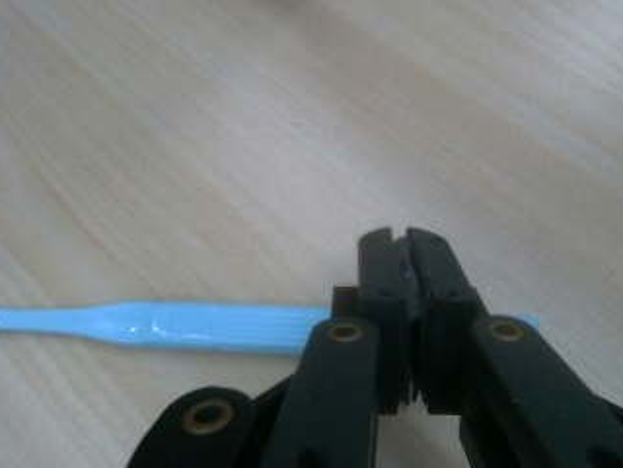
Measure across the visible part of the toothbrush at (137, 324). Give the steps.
Real span ≈ 1.2 cm
Edge pixels: (137, 345), (139, 303)
Apparent span = √((139 - 137)² + (345 - 303)²) = 42 px
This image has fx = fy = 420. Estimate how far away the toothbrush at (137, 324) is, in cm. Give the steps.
Depth = focal length × real span / apparent span = 420 × 1.2 / 42 = 12.0 cm
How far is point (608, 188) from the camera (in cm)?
13.5
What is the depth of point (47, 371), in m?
0.119
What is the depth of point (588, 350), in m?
0.117
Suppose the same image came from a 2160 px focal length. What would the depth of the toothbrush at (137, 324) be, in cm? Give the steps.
Depth = focal length × real span / apparent span = 2160 × 1.2 / 42 = 61.7 cm
